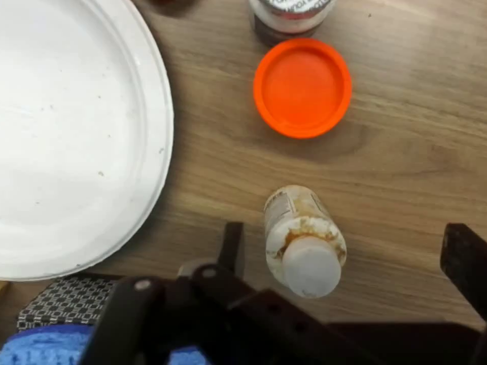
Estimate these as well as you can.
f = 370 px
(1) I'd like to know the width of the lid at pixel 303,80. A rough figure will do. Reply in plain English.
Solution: The physical width of the lid at pixel 303,80 comes out to 5 centimeters.
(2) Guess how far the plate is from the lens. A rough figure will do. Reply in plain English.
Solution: The camera is separated from the plate by 24 centimeters.
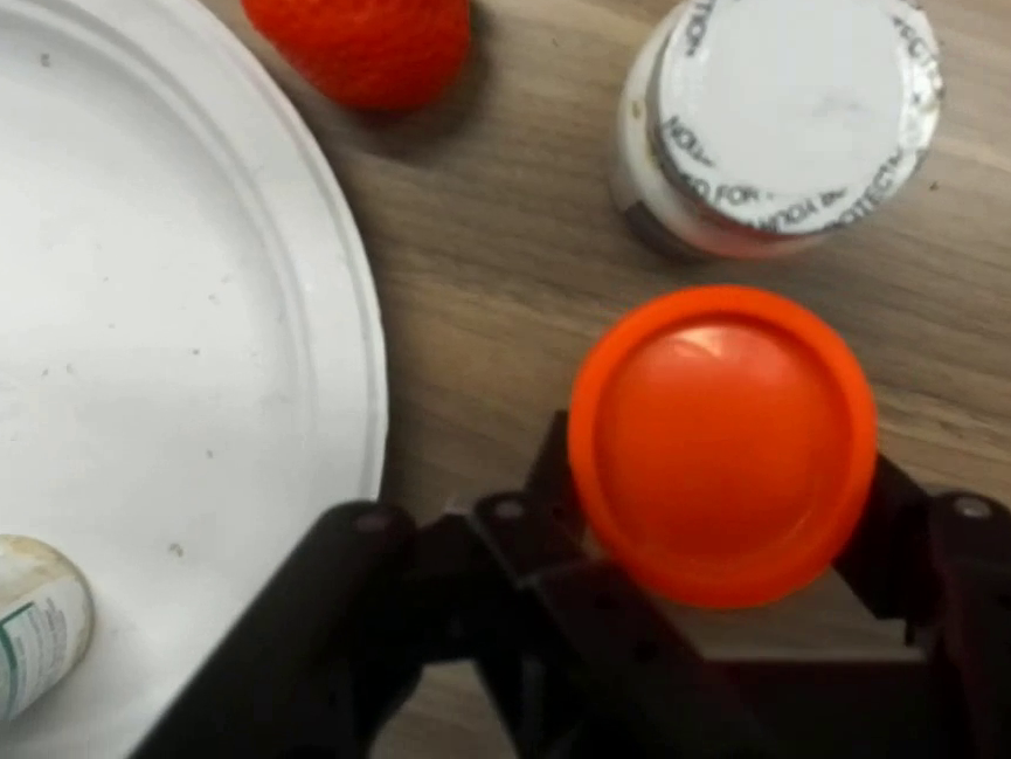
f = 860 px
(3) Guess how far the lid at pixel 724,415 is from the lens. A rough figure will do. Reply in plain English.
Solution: The camera is separated from the lid at pixel 724,415 by 15 centimeters.
